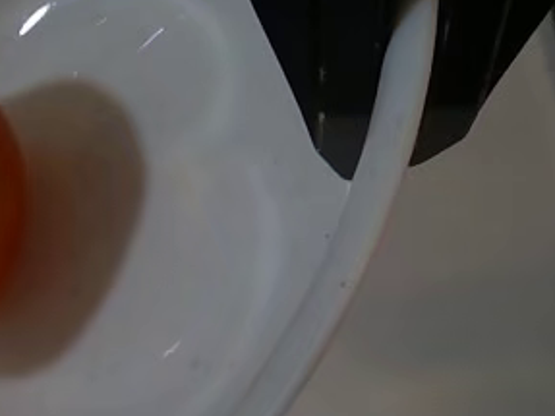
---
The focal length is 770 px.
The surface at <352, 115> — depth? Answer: Approx. 83 millimetres
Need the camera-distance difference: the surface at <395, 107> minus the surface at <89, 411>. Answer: Approx. -59 millimetres
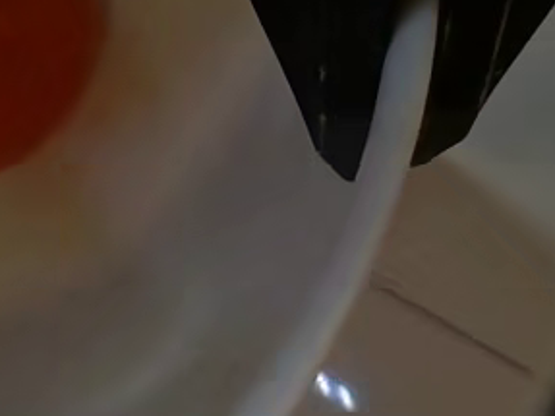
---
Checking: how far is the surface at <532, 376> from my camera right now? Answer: Approx. 699 millimetres
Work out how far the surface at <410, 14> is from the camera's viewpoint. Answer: Approx. 73 millimetres
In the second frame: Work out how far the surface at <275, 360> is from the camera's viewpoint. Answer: Approx. 76 millimetres
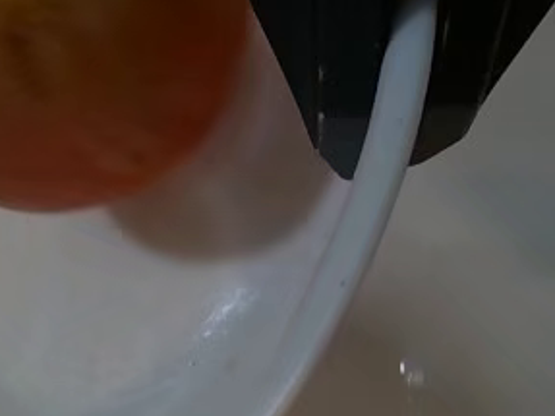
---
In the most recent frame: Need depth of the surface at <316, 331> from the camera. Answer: Approx. 77 millimetres
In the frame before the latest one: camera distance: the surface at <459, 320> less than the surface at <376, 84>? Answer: Nope
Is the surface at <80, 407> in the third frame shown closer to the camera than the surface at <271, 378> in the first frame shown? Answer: Nope
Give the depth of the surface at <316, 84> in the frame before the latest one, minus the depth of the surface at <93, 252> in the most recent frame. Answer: -71 millimetres
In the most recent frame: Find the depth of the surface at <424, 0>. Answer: Approx. 74 millimetres
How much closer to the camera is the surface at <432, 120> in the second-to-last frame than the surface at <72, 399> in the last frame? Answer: 59 millimetres
